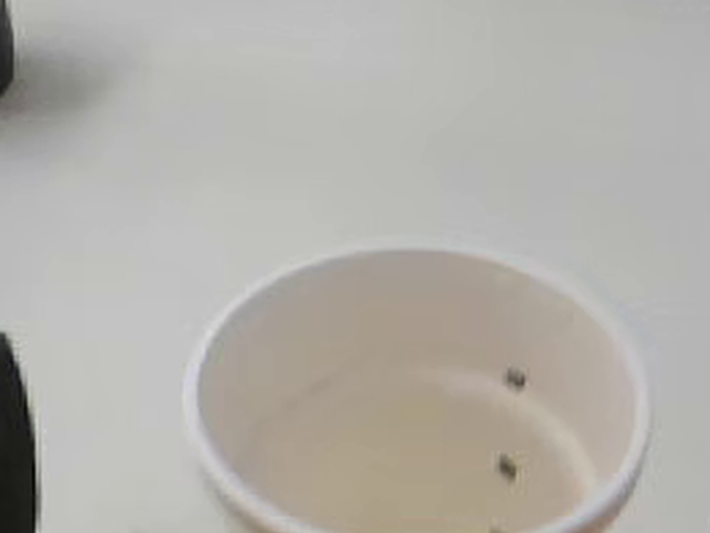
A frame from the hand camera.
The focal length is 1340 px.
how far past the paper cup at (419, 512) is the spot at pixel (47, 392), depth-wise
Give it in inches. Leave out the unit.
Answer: 3
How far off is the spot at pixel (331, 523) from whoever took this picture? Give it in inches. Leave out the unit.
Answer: 9
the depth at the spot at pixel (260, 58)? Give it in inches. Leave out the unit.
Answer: 17
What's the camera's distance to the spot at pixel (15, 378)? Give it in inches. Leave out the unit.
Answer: 5
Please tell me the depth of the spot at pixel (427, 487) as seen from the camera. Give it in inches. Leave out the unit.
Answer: 9
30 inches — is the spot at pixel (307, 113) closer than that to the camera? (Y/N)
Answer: Y.
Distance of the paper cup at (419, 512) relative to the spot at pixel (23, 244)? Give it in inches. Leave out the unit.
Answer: 6
